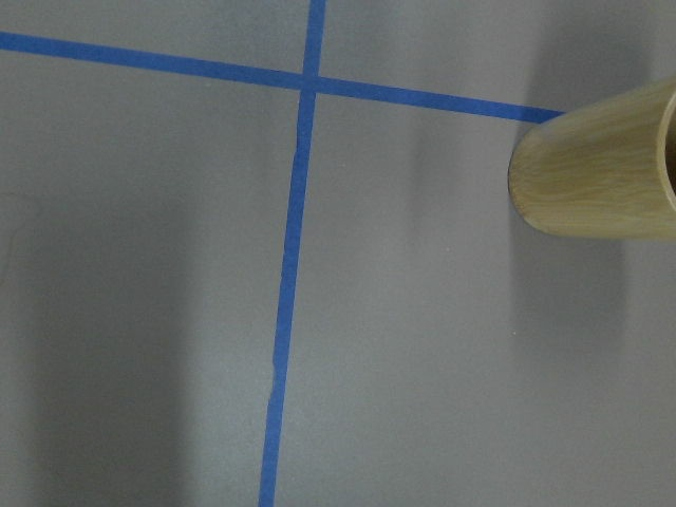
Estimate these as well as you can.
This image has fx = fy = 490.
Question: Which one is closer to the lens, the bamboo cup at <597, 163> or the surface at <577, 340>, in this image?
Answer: The bamboo cup at <597, 163>.

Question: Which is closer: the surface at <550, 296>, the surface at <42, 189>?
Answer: The surface at <42, 189>.

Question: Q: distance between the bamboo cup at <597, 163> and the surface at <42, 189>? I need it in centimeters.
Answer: 31.2 cm.

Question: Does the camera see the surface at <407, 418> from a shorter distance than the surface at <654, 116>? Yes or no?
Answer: No.

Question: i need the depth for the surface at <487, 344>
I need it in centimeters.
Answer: 33.9 cm.

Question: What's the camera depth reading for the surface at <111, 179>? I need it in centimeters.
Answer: 30.0 cm.

